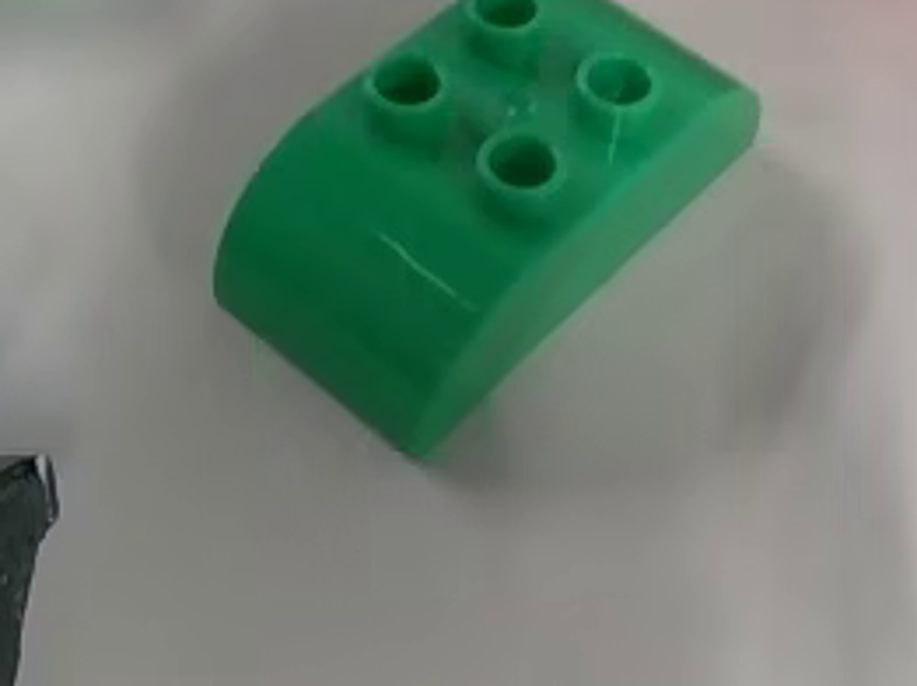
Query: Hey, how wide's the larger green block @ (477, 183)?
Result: 0.037 metres
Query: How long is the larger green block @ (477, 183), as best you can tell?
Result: 0.058 metres
